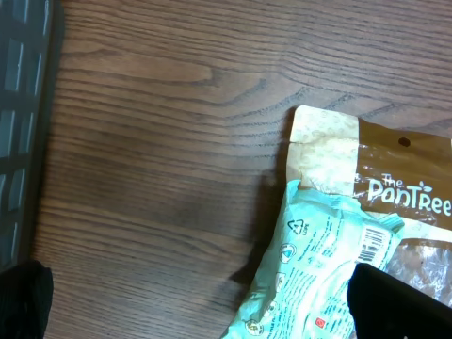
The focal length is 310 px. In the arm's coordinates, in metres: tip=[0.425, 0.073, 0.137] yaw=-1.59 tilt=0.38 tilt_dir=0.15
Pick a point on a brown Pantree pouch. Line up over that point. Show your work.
Brown Pantree pouch: pixel (414, 174)
Going straight down, the gripper lands at: (204, 198)
Offset right in the picture ≈ 0.137 m
Offset up in the picture ≈ 0.024 m
Picture right, in the arm's axes = (cos(yaw), sin(yaw)) = (cos(-1.59), sin(-1.59)) = (-0.019, -1.000)
Picture up, in the arm's axes = (-sin(yaw), cos(yaw)) = (1.000, -0.019)
Move = offset right × picture right + offset up × picture up = 0.137 × (-0.019, -1.000) + 0.024 × (1.000, -0.019) = (0.021, -0.137) m
New position = tip + move = (0.425, 0.073) + (0.021, -0.137) = (0.446, -0.064) m
Distance to move = √(0.021² + (-0.137)²) = 0.139 m
Lined up before moving (within 0.02 m)? 0.139 ≥ 0.02, so no
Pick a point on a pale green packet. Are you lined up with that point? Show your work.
Pale green packet: pixel (329, 238)
Going straight down, the gripper lands at: (204, 198)
Offset right in the picture ≈ 0.075 m
Offset up in the picture ≈ -0.014 m
Picture right, in the arm's axes = (cos(yaw), sin(yaw)) = (cos(-1.59), sin(-1.59)) = (-0.019, -1.000)
Picture up, in the arm's axes = (-sin(yaw), cos(yaw)) = (1.000, -0.019)
Move = offset right × picture right + offset up × picture up = 0.075 × (-0.019, -1.000) + (-0.014) × (1.000, -0.019) = (-0.015, -0.075) m
New position = tip + move = (0.425, 0.073) + (-0.015, -0.075) = (0.410, -0.002) m
Distance to move = √((-0.015)² + (-0.075)²) = 0.076 m
Lined up (within 0.02 m)? 0.076 ≥ 0.02, so no
